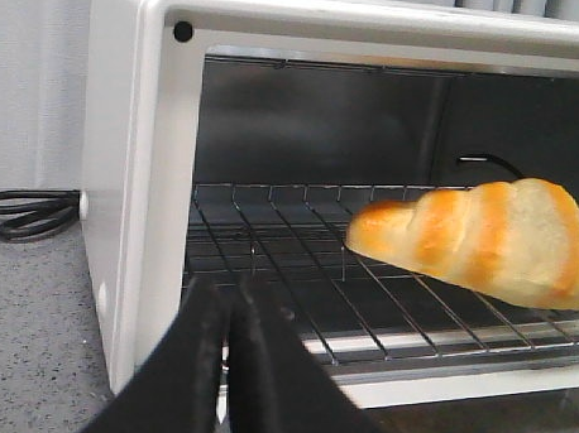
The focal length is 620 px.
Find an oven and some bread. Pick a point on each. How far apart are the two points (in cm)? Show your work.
Oven: pixel (257, 112), depth ≈ 50.8 cm
Bread: pixel (517, 243), depth ≈ 28.6 cm
Offset in the image plane ≈ 13.0 cm
Depth offset = 50.8 − 28.6 = 22.2 cm
Straight-line distance = √(offset in the image plane² + depth offset²) = √(13.0² + 22.2²) = 25.7 cm
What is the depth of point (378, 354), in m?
0.323
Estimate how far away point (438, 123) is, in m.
0.530
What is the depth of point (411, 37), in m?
0.267
